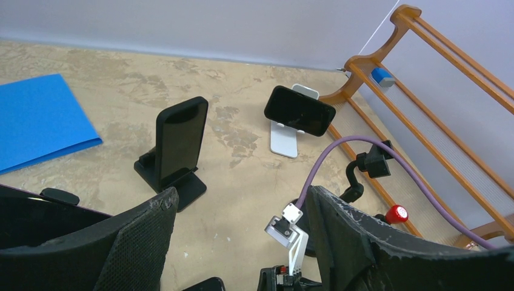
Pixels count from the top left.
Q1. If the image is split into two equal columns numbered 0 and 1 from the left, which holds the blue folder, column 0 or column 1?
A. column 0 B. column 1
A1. A

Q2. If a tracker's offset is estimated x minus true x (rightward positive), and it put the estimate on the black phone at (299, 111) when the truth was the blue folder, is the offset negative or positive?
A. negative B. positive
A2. B

